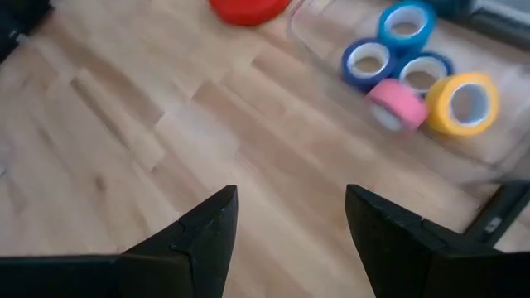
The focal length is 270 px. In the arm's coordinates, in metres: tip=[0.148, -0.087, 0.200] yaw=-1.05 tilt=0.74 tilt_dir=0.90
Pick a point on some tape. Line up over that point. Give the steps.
Tape: pixel (389, 61)
Spot straight below the gripper: (339, 222)
Gap right in the picture ≈ 0.070 m
Gap up in the picture ≈ 0.175 m
Picture right, in the arm's axes = (cos(yaw), sin(yaw)) = (cos(-1.05), sin(-1.05)) = (0.498, -0.867)
Picture up, in the arm's axes = (-sin(yaw), cos(yaw)) = (0.867, 0.498)
Move = gap right × picture right + gap up × picture up = 0.070 × (0.498, -0.867) + 0.175 × (0.867, 0.498) = (0.187, 0.026) m
Target = tip + move = (0.148, -0.087) + (0.187, 0.026) = (0.335, -0.061) m
Distance to move = √(0.187² + 0.026²) = 0.189 m
Lined up already (within 0.02 m)? 0.189 ≥ 0.02, so no
